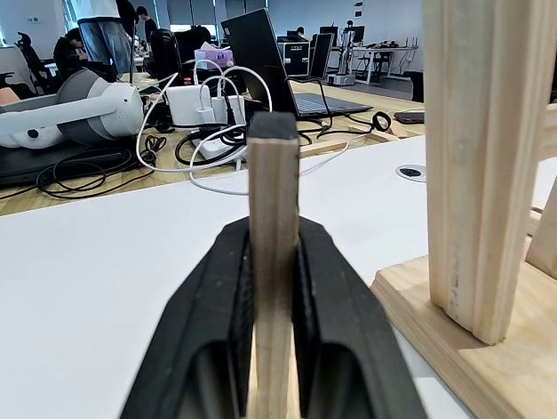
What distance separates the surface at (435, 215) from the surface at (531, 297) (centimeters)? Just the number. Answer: 10.5
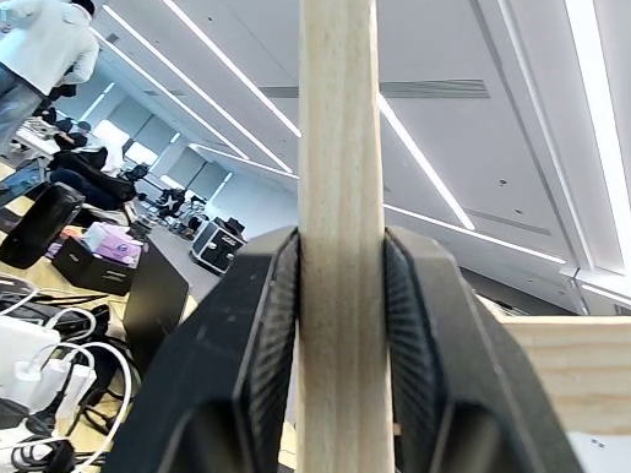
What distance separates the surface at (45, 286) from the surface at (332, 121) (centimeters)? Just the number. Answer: 106.2
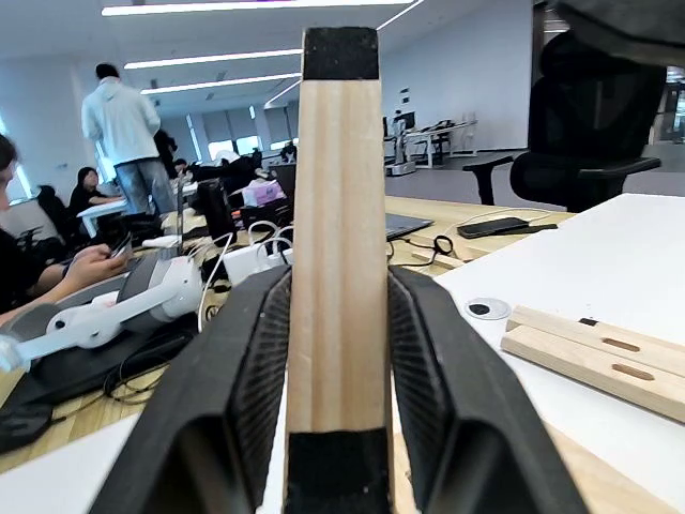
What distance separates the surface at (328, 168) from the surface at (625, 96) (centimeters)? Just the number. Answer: 144.8
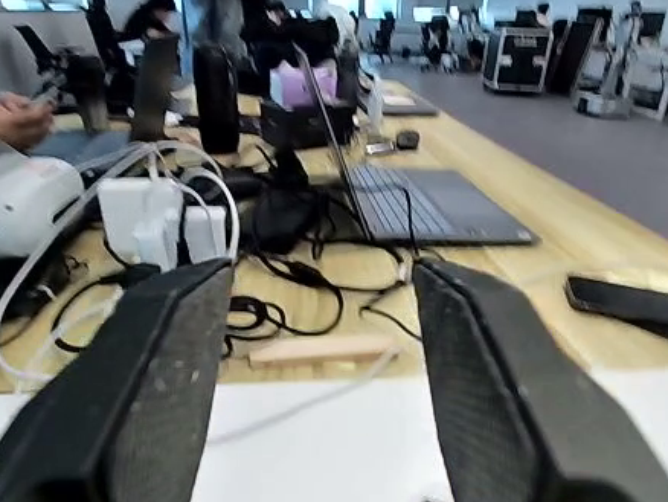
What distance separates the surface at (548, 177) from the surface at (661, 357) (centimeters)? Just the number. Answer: 56.1
